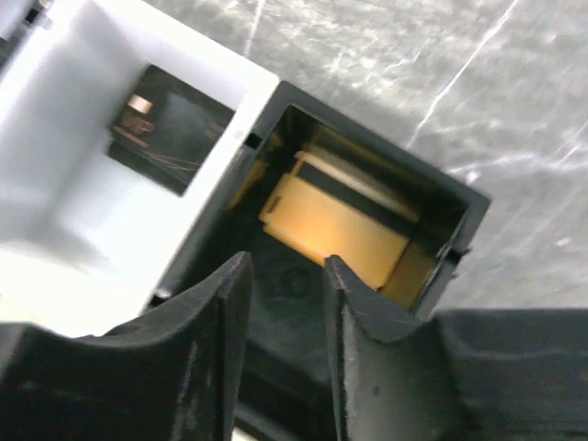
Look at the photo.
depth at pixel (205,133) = 250 mm
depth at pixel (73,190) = 250 mm
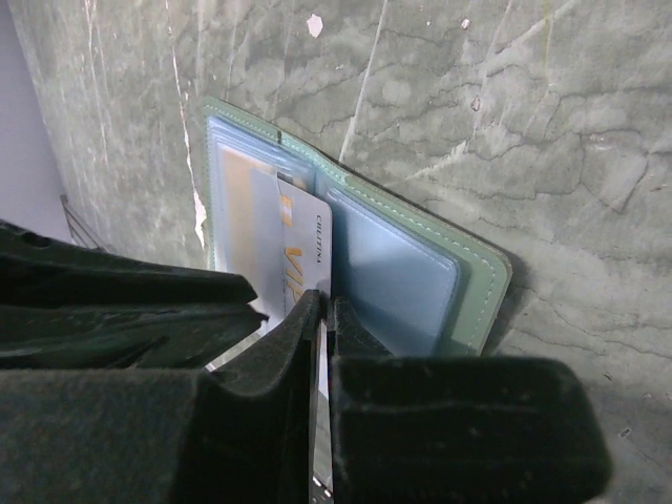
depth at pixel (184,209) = 265 mm
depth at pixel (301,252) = 161 mm
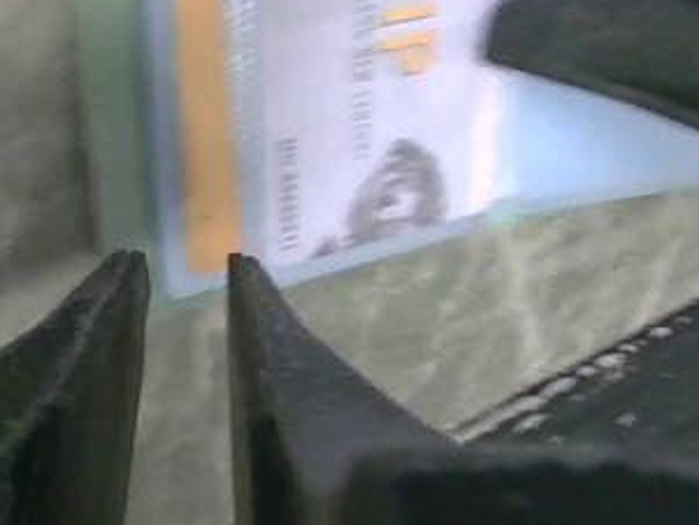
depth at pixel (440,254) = 225 mm
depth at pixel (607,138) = 242 mm
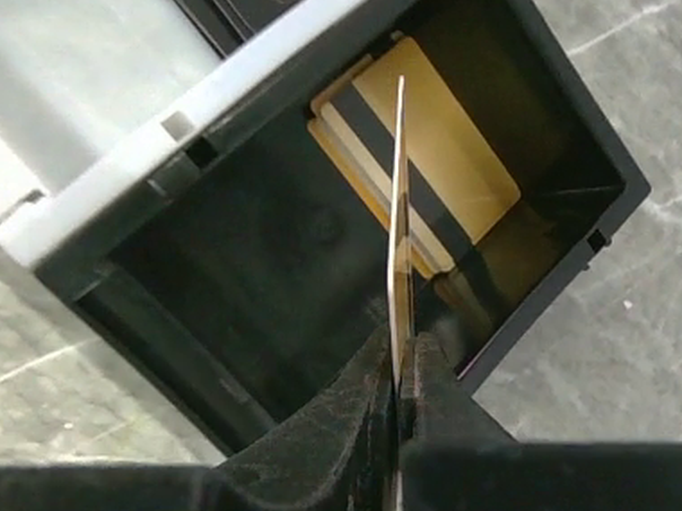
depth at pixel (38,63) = 259 mm
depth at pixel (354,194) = 302 mm
